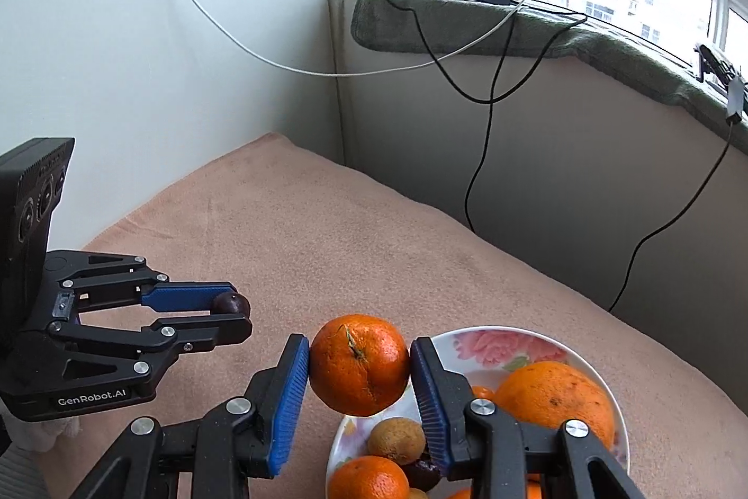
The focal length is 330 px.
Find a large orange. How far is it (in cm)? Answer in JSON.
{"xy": [358, 354], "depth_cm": 11.0}
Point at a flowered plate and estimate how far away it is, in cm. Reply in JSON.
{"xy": [490, 347], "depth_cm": 18.5}
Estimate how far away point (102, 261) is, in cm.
16.4
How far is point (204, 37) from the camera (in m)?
0.288
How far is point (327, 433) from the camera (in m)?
0.182
